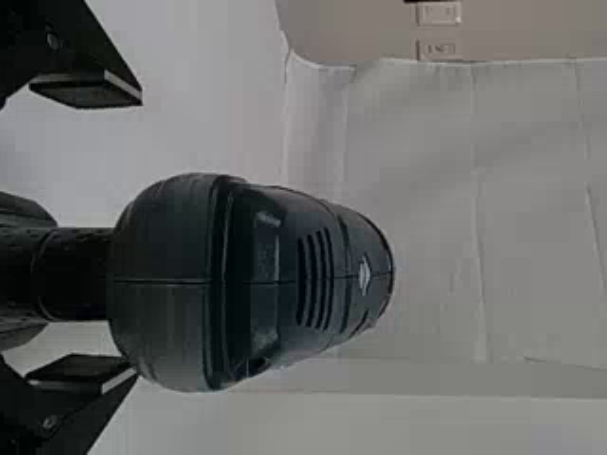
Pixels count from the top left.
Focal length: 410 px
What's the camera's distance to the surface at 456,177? About 0.852 m from the camera.
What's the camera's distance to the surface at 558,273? About 0.775 m from the camera.
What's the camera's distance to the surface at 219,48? About 0.505 m from the camera.
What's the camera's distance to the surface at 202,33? About 0.452 m from the camera.
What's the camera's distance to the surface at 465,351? About 0.763 m from the camera.
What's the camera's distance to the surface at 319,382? About 0.281 m from the camera.
